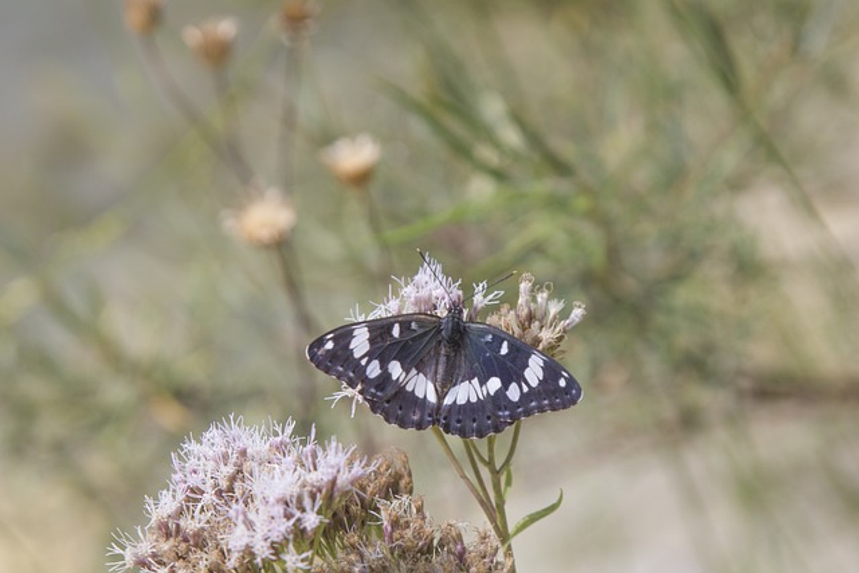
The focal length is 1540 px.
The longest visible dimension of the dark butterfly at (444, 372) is 49 mm.
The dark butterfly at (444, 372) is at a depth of 273 mm.
